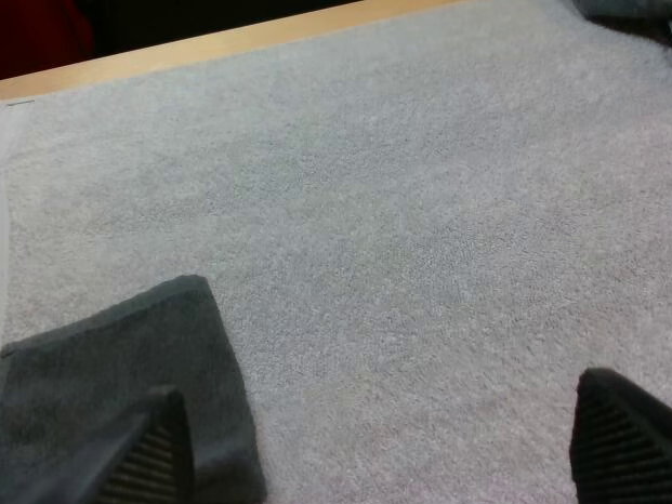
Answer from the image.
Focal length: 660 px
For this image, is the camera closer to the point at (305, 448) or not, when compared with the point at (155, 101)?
Yes
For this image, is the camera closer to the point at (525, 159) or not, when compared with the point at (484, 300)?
No
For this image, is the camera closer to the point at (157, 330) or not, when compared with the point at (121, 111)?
Yes
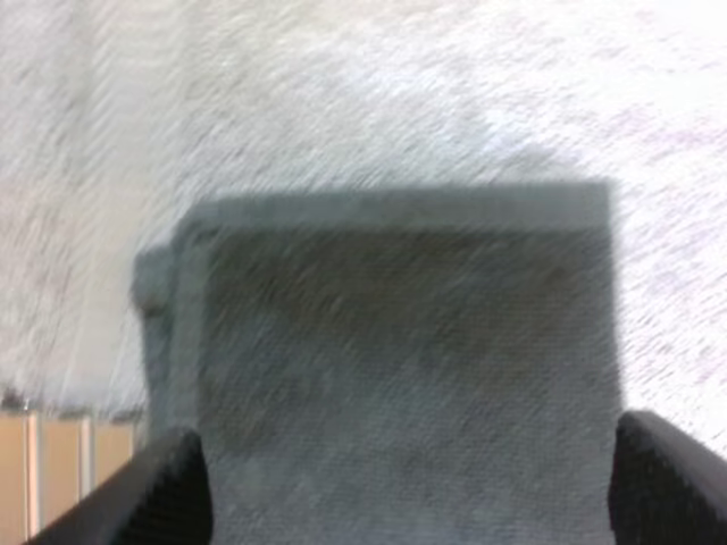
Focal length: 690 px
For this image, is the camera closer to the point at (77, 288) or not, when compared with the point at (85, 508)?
No
